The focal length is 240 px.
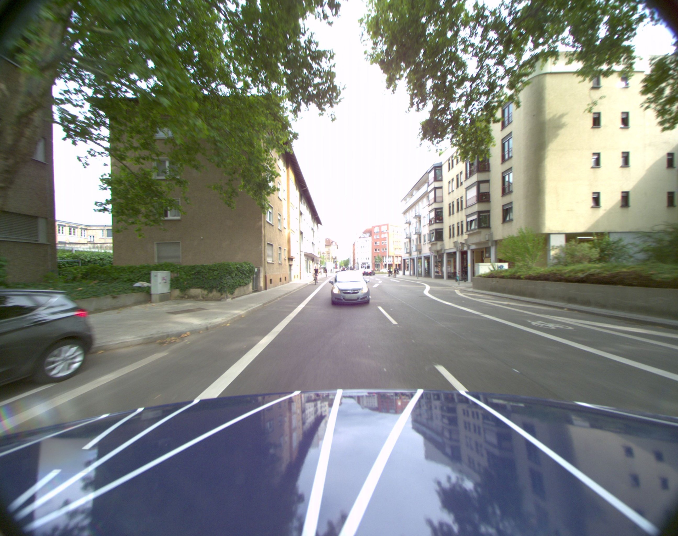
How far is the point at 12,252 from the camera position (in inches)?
393

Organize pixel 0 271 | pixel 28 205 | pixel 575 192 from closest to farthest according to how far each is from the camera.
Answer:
pixel 0 271, pixel 28 205, pixel 575 192

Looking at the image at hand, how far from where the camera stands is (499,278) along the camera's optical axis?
13.8 m

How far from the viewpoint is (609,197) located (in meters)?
15.9

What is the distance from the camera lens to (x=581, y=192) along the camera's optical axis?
1586 cm

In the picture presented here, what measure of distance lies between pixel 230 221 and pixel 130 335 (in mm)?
11469

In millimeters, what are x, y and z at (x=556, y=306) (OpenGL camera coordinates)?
(8795, -1438, -9685)

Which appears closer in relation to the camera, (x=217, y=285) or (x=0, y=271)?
(x=0, y=271)

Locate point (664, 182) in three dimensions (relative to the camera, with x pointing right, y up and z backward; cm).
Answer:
(2187, 595, -1607)

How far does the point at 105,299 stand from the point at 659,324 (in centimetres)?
1743

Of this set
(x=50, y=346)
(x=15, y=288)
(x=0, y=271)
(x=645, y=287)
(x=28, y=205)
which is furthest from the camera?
(x=28, y=205)

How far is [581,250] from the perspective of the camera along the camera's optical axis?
1097 centimetres

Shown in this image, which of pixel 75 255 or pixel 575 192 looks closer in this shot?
pixel 575 192

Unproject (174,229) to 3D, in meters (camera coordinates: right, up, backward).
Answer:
(-11.32, 2.77, -16.22)

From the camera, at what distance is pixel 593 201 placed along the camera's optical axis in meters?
15.9

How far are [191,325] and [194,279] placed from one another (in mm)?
4511

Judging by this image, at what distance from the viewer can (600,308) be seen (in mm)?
8311

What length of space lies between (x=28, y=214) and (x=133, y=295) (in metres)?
6.44

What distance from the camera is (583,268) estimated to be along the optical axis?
31.6ft

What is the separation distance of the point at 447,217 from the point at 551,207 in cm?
1323

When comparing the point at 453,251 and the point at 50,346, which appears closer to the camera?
the point at 50,346

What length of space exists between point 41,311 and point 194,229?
14.2 metres

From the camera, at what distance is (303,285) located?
2222cm
